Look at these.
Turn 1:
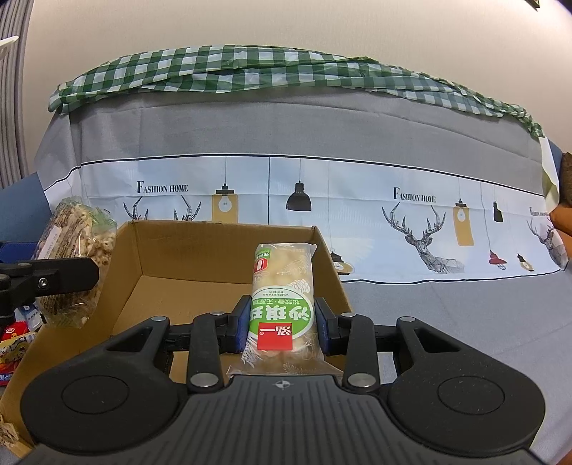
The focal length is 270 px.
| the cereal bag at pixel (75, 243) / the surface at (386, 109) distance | 67 centimeters |
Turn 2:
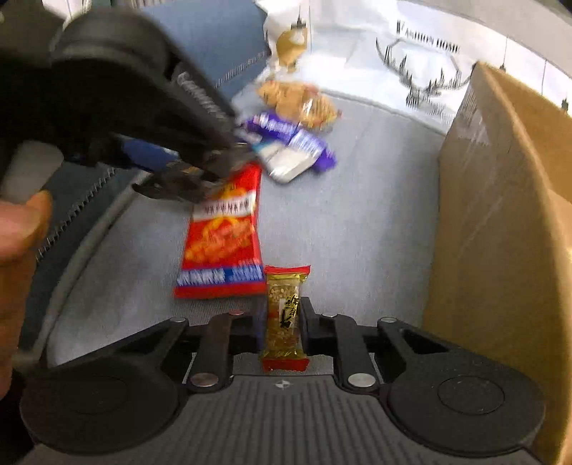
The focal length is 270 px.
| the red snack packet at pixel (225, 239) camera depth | 20 centimeters |
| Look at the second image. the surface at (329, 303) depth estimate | 18 centimeters |
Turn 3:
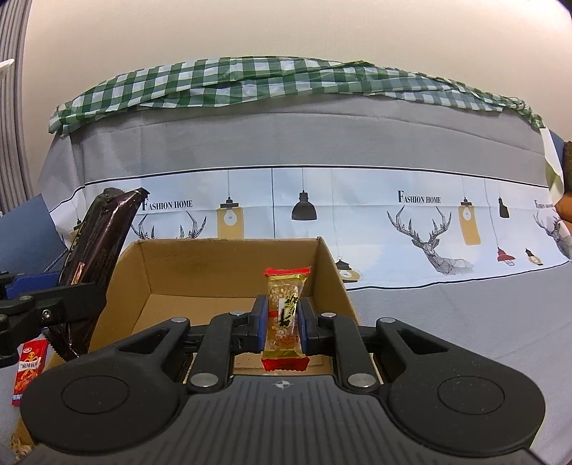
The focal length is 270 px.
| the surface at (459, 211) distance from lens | 60 centimeters |
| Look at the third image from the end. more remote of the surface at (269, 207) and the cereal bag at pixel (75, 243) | The surface at (269, 207) |
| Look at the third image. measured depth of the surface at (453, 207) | 60 centimeters |
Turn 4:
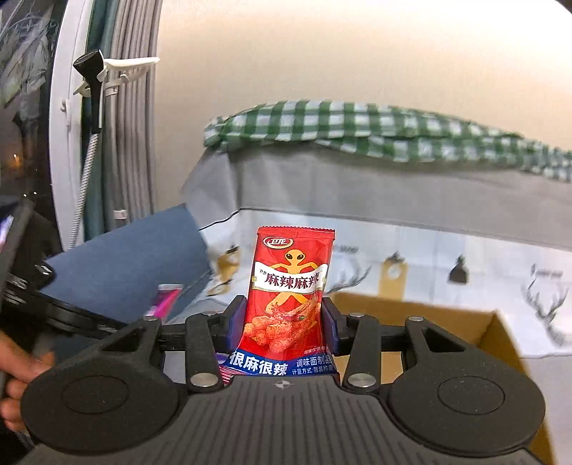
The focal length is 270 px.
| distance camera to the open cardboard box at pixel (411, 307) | 35 centimeters |
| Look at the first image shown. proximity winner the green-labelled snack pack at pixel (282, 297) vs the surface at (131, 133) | The green-labelled snack pack at pixel (282, 297) |
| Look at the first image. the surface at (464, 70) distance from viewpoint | 63 centimeters |
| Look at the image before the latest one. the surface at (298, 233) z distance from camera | 59 centimeters |
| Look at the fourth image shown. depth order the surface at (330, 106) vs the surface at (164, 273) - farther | The surface at (330, 106) |
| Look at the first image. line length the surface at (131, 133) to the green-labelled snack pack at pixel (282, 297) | 61 centimeters |
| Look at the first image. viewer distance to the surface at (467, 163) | 61 centimeters |
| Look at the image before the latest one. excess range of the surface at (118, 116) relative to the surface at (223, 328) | 42 centimeters |
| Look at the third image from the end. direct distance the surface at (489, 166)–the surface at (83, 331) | 32 centimeters |
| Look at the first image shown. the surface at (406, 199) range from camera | 61 centimeters |
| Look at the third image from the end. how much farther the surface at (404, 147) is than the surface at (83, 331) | 11 centimeters |
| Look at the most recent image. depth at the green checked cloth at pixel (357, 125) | 57 centimeters |
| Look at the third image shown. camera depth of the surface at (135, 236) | 58 centimeters |
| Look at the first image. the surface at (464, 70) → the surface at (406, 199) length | 59 centimeters |
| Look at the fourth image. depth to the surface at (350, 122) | 57 centimeters |
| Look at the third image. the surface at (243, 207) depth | 59 centimeters |
